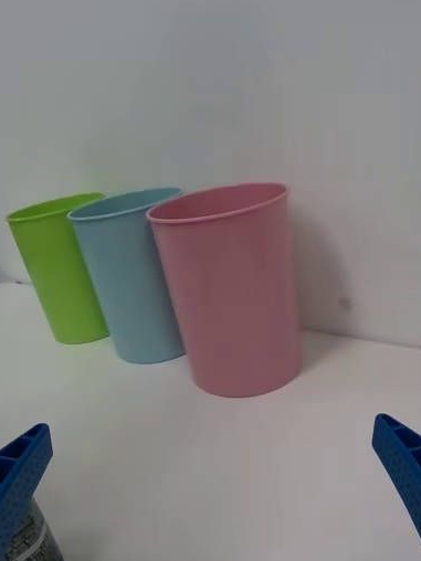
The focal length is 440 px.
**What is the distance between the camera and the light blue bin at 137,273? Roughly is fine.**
23 inches

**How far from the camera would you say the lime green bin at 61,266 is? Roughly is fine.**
27 inches

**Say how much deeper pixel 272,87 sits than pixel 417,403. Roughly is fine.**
3 inches

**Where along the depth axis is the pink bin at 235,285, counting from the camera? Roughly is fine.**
18 inches

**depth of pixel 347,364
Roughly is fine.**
21 inches

